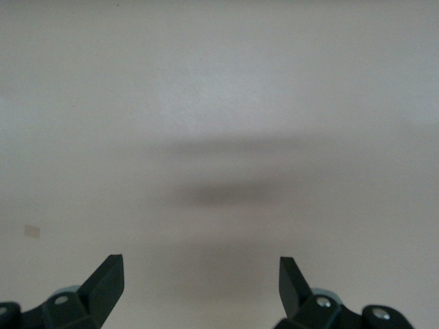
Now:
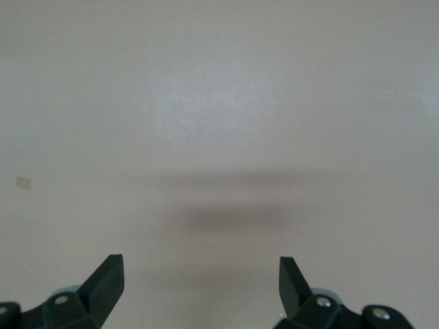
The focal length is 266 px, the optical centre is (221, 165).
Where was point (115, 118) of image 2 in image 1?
[126, 161]
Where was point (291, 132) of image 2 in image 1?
[317, 170]
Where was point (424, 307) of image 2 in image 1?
out of view
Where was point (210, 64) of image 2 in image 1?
[227, 99]
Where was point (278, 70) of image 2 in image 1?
[303, 104]
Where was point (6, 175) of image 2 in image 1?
[13, 223]
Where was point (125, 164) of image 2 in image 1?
[138, 209]
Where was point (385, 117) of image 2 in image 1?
[421, 150]
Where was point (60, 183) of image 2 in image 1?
[70, 230]
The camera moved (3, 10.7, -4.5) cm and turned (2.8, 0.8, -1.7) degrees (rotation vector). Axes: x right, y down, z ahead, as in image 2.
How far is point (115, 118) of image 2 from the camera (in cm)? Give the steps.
Match in image 1: (126, 161)
Lens distortion: small
Without the rotation = (126, 161) rotated by (-2.8, -0.8, 1.7) degrees = (122, 171)
Disparity in y = 171 - 118 = 53 px
Pixels from centre = 171 - 165 = 6 px
Depth = (focal length * move down - pixels from centre * move ahead) / disparity = (266 * 10.7 - 6 * (-4.5)) / 53 = (2846.2 - (-27)) / 53 = 2873.2 / 53 = 54.2 cm
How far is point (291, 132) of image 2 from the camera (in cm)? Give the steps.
Match in image 1: (317, 170)
Lens distortion: small
Without the rotation = (317, 170) rotated by (-2.8, -0.8, 1.7) degrees = (313, 186)
Disparity in y = 186 - 132 = 54 px
Pixels from centre = 186 - 165 = 21 px
Depth = (focal length * move down - pixels from centre * move ahead) / disparity = (266 * 10.7 - 21 * (-4.5)) / 54 = (2846.2 - (-94.5)) / 54 = 2940.7 / 54 = 54.5 cm
